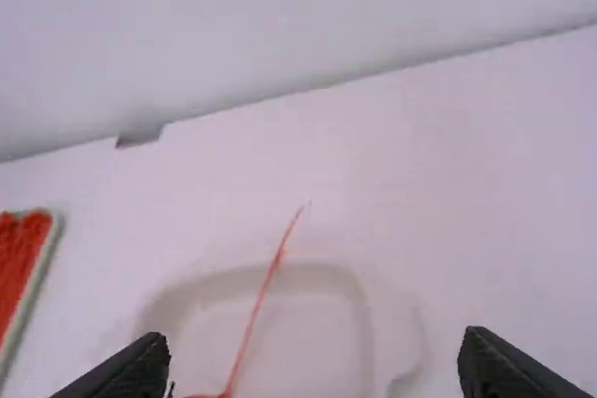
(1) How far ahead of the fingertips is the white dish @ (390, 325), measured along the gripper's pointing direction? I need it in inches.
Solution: about 5.5 in
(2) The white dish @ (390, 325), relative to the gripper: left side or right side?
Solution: right
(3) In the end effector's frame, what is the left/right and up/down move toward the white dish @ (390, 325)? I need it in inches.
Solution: right: 2.1 in, down: 4.7 in
